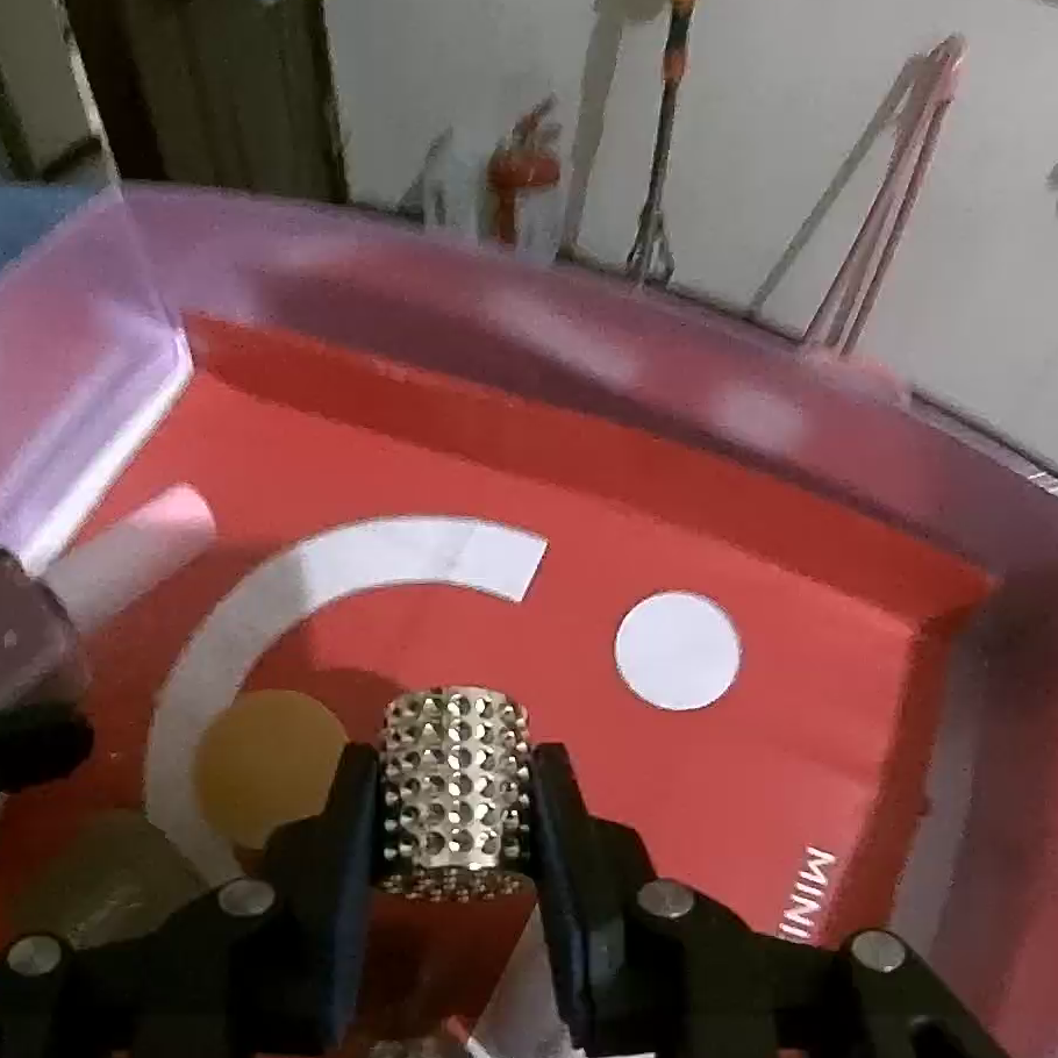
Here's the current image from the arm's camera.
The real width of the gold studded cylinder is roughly two centimetres.
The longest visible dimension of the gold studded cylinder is three centimetres.
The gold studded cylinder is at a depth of eleven centimetres.
